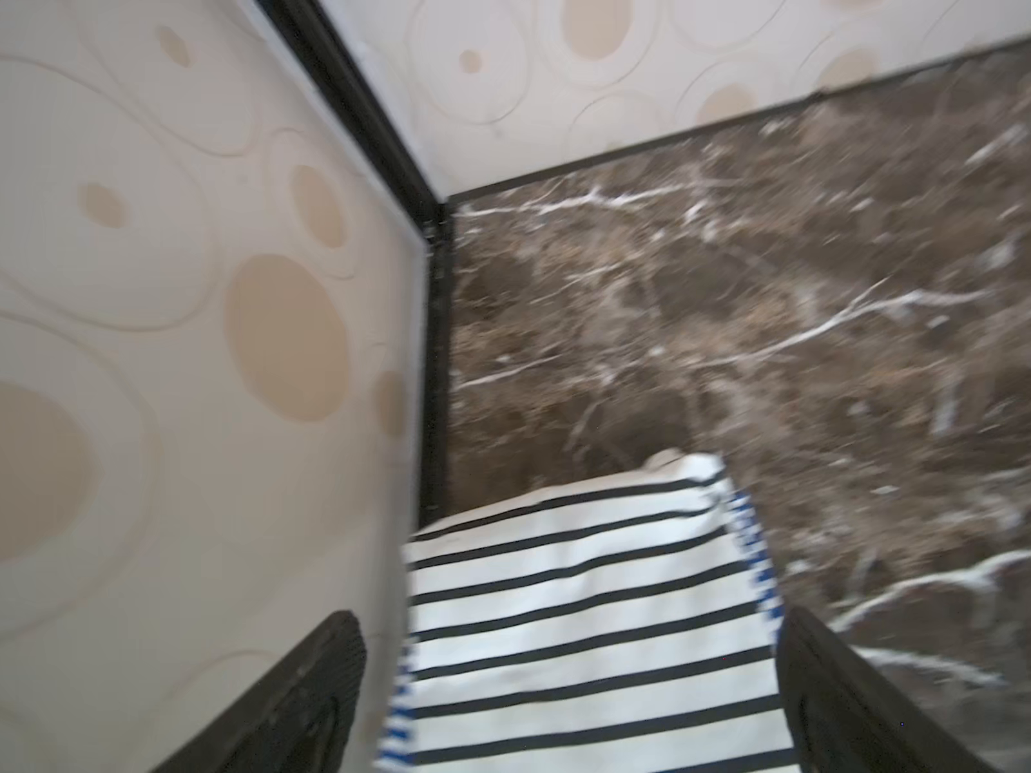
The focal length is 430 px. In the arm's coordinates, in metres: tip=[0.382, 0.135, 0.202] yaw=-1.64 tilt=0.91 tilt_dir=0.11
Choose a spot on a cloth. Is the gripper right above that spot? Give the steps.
Cloth: at (595, 605)
Where the gripper would land: (633, 608)
Offset right in the picture ≈ -0.020 m
Offset up in the picture ≈ 0.002 m
Picture right, in the arm's axes = (cos(yaw), sin(yaw)) = (cos(-1.64), sin(-1.64)) = (-0.069, -0.998)
Picture up, in the arm's axes = (-sin(yaw), cos(yaw)) = (0.998, -0.069)
Move = offset right · picture right + offset up · picture up = -0.020 · (-0.069, -0.998) + 0.002 · (0.998, -0.069) = (0.003, 0.020) m
Goal = tip + move = (0.382, 0.135) + (0.003, 0.020) = (0.385, 0.155) m
Length of the move = √(0.003² + 0.020²) = 0.02022 m
Lined up (within 0.02 m)? 0.02022 ≥ 0.02, so no
